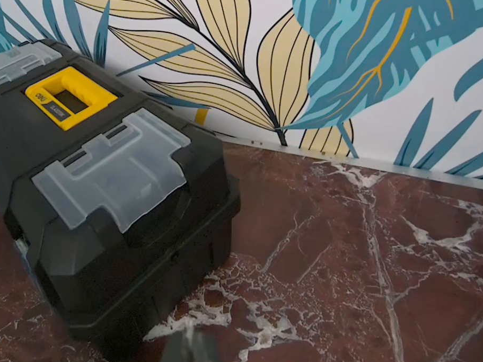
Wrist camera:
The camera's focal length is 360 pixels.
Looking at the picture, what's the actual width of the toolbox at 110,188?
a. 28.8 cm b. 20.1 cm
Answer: b. 20.1 cm
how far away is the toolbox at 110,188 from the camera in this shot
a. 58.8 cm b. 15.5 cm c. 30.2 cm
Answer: c. 30.2 cm
